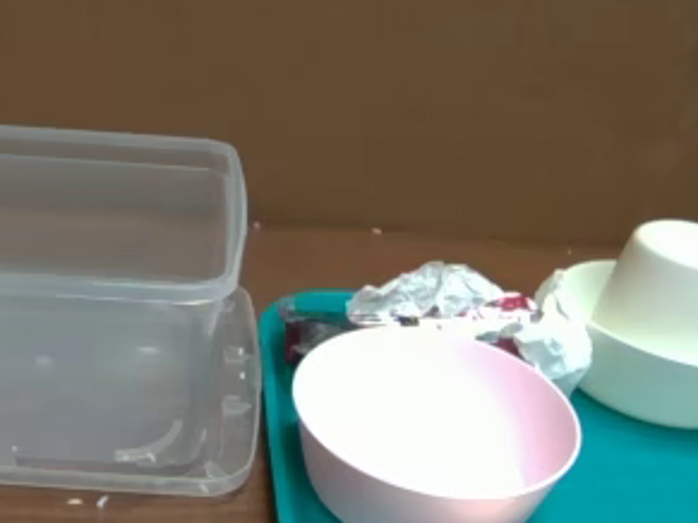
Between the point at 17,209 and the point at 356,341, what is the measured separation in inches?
8.32

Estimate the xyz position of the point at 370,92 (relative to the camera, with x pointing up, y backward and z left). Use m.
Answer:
(0.121, -0.582, -0.013)

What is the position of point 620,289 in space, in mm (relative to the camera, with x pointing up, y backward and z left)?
(-15, -433, -137)

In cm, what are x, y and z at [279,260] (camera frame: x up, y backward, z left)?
(0.1, -55.6, 5.1)

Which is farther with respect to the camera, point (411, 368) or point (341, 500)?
point (411, 368)

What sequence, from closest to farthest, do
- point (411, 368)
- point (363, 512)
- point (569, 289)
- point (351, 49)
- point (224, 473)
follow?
point (363, 512)
point (224, 473)
point (411, 368)
point (569, 289)
point (351, 49)

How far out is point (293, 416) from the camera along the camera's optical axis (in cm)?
38.7

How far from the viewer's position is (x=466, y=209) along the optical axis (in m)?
0.64

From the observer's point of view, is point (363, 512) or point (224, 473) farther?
point (224, 473)

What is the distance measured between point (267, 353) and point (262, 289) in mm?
92

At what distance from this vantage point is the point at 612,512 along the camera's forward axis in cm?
36.5

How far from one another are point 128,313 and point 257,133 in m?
0.32

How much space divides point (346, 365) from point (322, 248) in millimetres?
225

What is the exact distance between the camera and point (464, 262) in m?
0.60

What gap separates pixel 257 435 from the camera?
1.197 ft

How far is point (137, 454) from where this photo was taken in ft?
1.07

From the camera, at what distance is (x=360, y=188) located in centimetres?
61.6

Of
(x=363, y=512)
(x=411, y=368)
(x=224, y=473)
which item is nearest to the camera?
(x=363, y=512)

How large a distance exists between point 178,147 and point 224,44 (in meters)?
0.16

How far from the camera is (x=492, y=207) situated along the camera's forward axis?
64.0cm

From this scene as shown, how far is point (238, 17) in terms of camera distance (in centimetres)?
54.3

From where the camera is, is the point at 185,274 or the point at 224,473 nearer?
the point at 224,473

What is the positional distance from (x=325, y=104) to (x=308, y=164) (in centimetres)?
4.7
